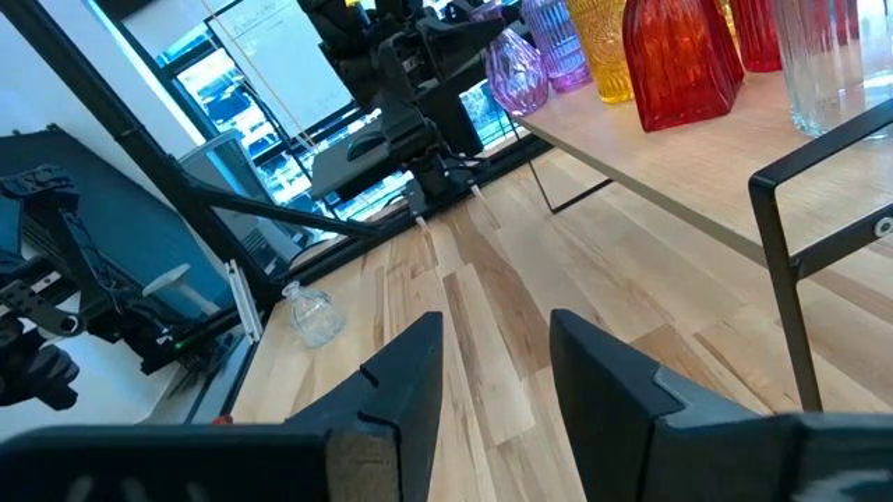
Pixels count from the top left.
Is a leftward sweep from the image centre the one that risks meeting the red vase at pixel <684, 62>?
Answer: no
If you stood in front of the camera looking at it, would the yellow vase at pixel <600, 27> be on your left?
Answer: yes
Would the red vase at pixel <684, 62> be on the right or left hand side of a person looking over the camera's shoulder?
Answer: right
